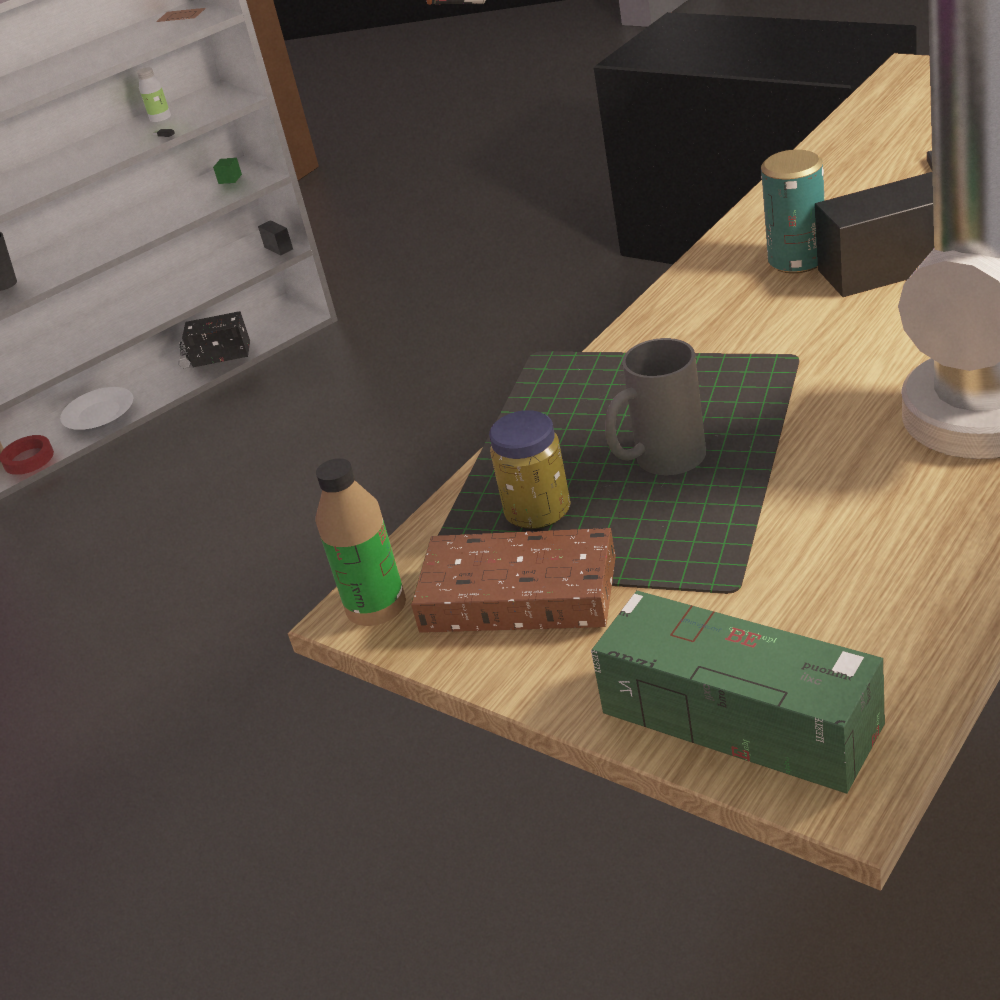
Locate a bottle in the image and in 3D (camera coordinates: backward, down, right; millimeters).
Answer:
[357, 547], at (-1192, 40, -120)

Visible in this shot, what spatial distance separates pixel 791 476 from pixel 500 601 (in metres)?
0.312

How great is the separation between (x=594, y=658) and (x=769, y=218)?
69.2cm

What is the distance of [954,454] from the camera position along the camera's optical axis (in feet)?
4.195

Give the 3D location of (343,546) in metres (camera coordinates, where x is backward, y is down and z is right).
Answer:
(-1.191, 0.039, -0.131)

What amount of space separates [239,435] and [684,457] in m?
1.644

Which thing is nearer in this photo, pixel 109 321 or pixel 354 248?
pixel 109 321

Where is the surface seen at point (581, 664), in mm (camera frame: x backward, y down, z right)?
(-1159, 134, 67)

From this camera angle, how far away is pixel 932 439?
50.63 inches

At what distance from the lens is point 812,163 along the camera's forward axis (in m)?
1.528

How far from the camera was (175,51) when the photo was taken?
2852 millimetres

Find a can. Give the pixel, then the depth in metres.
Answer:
(792,208), 1.539 metres

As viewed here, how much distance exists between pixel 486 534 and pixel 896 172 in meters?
0.817

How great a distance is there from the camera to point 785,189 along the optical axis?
152.8cm

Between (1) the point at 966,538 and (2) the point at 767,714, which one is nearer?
(2) the point at 767,714

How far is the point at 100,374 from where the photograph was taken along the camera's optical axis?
3.028 m

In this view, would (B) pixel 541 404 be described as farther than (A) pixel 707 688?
Yes

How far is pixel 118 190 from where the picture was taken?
289.2 cm

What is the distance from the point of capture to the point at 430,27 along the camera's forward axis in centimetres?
456.0
